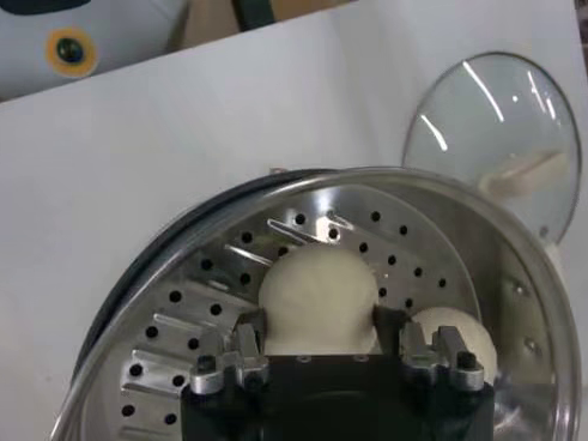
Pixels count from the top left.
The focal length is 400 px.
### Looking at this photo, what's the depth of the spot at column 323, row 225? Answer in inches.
10.0 in

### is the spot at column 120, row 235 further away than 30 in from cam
nope

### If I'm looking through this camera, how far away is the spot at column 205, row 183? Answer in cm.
37.1 cm

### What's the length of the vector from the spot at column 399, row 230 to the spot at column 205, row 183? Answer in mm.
188 mm

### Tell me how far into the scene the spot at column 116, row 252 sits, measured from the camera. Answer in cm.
35.0 cm

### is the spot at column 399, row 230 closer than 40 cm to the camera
yep

